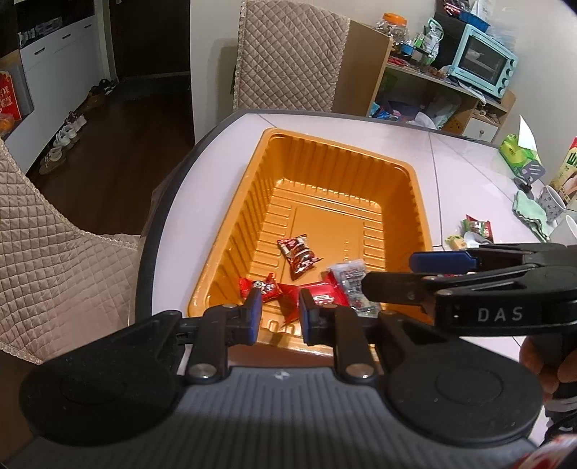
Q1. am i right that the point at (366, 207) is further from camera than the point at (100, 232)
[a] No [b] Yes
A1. a

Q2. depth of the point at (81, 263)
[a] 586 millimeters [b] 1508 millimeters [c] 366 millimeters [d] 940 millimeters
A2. a

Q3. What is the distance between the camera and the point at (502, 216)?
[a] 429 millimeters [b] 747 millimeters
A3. a

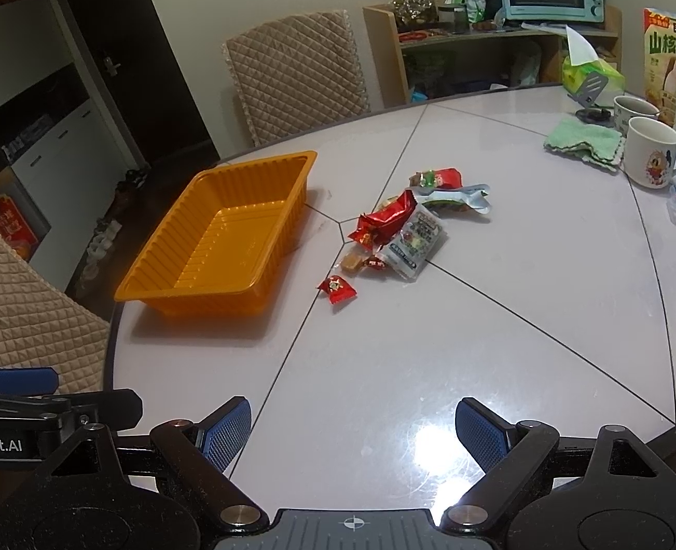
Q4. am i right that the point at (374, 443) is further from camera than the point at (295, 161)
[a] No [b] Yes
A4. a

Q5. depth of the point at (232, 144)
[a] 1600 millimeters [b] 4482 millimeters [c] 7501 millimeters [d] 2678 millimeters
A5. a

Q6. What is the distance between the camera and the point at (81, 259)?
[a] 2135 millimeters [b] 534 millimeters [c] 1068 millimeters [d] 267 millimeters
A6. a

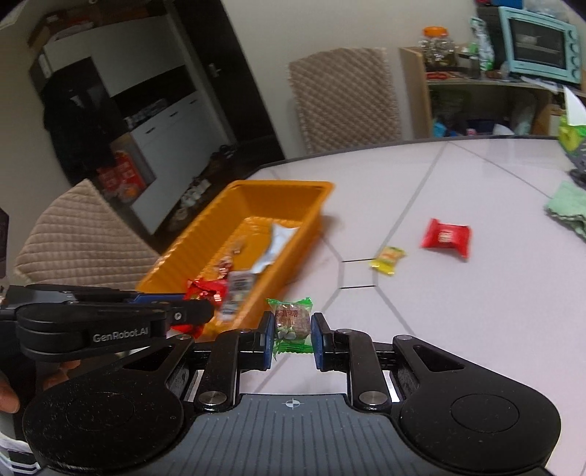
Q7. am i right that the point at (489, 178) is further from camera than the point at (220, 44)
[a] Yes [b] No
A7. b

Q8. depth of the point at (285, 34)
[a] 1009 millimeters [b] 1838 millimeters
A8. a

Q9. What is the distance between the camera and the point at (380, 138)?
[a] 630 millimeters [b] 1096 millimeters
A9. b

